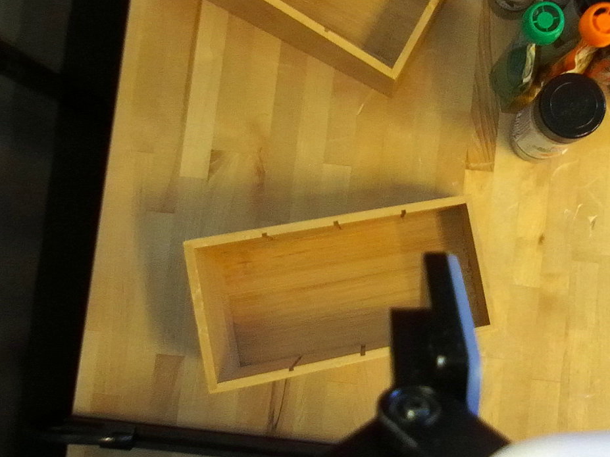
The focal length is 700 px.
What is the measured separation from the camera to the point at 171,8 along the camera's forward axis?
71.3 centimetres

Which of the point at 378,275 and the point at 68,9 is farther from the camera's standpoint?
the point at 68,9

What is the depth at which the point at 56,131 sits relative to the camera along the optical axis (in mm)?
907

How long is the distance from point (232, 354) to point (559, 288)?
1.047ft

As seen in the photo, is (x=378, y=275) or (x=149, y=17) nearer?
(x=378, y=275)

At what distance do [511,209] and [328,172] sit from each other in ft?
0.60

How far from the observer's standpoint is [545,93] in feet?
1.80

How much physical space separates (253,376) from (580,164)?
375 millimetres

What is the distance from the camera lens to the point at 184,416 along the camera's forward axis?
0.68m

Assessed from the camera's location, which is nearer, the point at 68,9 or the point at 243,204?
the point at 243,204

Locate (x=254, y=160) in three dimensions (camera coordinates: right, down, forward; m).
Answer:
(-0.049, -0.067, 0.695)

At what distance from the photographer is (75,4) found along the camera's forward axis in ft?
3.04

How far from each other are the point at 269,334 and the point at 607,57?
0.40 m

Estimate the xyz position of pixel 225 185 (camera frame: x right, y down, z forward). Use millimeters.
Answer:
(-77, -43, 696)

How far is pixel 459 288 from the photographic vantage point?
0.13 meters

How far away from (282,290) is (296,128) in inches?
6.37

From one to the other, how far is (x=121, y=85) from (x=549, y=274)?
465mm

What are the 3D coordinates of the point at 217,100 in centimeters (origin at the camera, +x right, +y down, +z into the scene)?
(-8.6, -12.8, 70.3)

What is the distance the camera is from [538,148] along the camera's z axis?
2.020ft

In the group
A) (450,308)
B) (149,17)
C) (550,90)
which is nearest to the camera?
(450,308)

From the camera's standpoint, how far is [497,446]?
0.09 metres

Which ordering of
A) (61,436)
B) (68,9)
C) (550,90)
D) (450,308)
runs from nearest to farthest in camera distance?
(450,308) → (550,90) → (61,436) → (68,9)

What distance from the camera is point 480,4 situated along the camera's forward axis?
685mm
